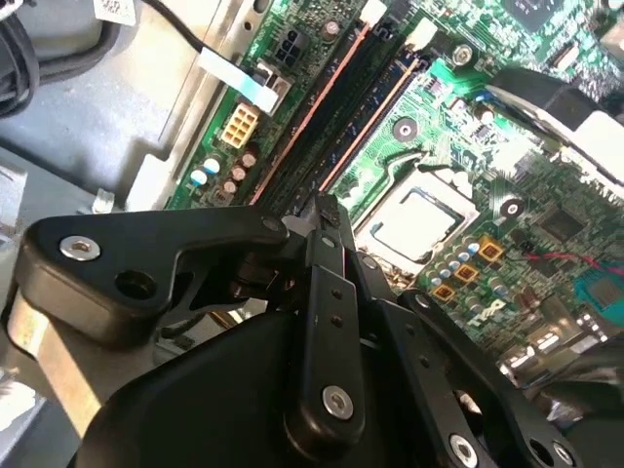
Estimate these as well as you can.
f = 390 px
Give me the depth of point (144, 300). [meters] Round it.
I'd say 0.07 meters.
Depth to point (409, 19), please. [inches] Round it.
Approximately 6 inches.
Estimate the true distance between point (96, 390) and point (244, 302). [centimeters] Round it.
Best guess: 5 centimeters.
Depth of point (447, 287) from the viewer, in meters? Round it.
I'd estimate 0.23 meters.
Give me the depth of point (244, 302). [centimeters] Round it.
Its depth is about 11 centimeters.
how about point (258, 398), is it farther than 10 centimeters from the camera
no
